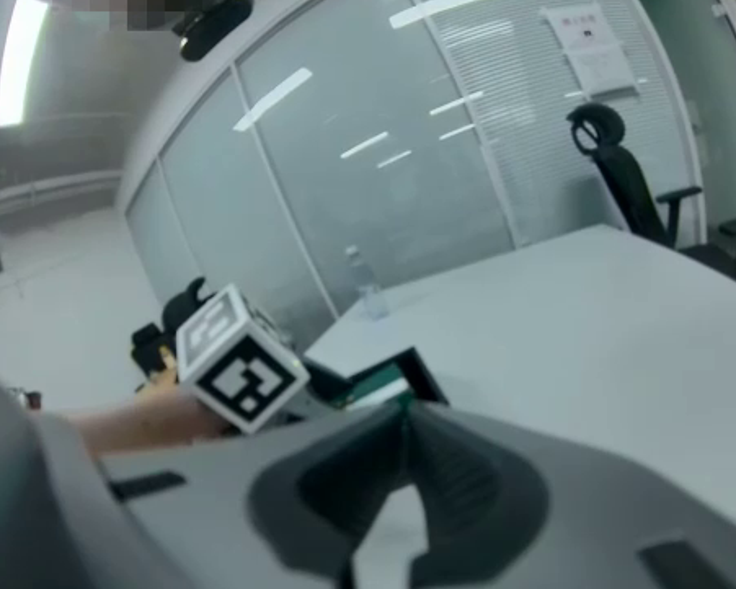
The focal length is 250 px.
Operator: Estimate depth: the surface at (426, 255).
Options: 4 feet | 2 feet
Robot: 4 feet
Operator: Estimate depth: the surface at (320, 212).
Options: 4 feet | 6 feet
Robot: 4 feet
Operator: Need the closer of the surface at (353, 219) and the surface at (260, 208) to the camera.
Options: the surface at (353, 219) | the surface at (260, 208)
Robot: the surface at (353, 219)
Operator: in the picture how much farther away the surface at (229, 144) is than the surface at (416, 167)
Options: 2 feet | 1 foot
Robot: 1 foot
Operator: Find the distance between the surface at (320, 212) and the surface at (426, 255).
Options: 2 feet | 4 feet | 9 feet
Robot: 2 feet
